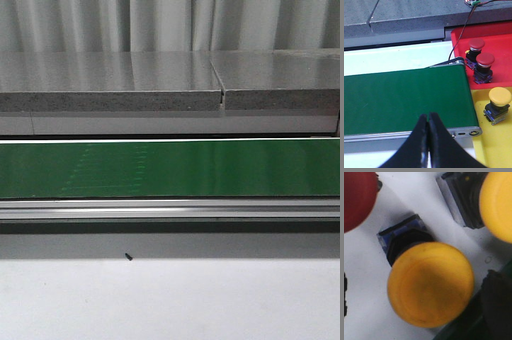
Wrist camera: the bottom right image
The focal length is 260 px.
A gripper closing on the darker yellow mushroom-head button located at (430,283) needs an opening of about 4 centimetres.
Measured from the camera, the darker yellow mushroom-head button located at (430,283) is 11 centimetres away.
